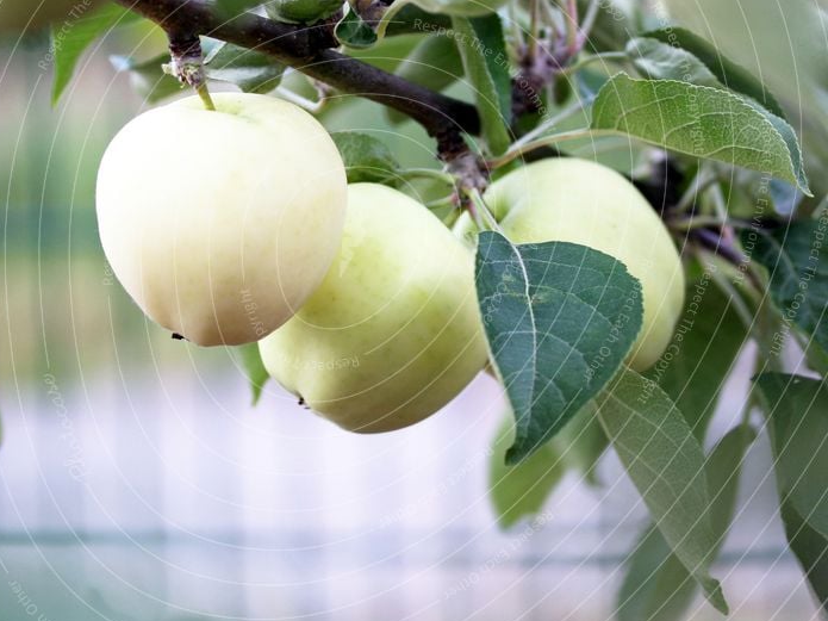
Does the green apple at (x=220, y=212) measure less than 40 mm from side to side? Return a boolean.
False
